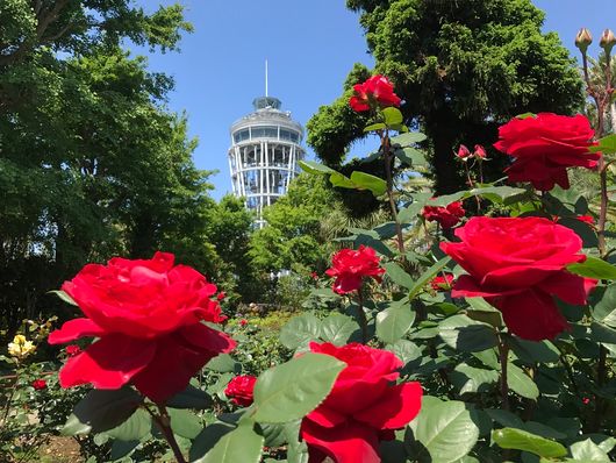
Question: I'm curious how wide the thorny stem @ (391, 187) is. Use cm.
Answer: about 0.8 cm

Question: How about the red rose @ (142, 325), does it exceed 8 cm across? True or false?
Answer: true

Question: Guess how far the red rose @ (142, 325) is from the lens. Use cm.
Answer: about 39.7 cm

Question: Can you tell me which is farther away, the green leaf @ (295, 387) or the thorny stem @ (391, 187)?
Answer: the thorny stem

